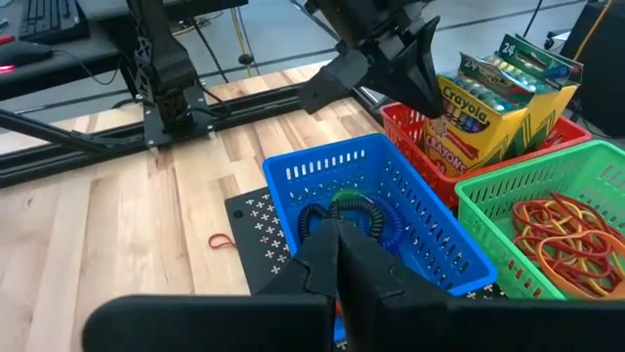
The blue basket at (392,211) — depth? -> 26.9 cm.
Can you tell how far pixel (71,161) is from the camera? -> 55.0 cm.
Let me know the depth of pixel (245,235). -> 28.2 cm.
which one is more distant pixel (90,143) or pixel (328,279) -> Pixel (90,143).
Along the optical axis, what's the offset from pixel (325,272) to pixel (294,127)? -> 55.4 cm.
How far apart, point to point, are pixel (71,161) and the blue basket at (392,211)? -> 56.5 cm.
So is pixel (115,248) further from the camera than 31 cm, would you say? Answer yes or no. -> Yes.
